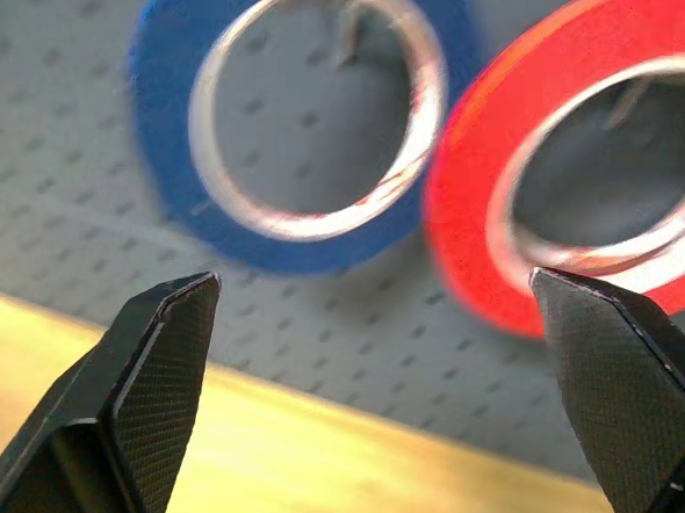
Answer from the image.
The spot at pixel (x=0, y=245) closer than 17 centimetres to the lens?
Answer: Nope.
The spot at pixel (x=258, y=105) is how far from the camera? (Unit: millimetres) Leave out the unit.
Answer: 177
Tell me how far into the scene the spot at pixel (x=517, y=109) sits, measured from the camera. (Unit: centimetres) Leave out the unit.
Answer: 12.4
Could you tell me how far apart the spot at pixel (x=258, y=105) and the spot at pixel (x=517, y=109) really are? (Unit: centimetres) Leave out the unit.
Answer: 9.8
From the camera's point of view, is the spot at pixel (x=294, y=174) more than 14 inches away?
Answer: Nope.
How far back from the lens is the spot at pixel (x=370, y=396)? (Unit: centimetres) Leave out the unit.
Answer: 27.7
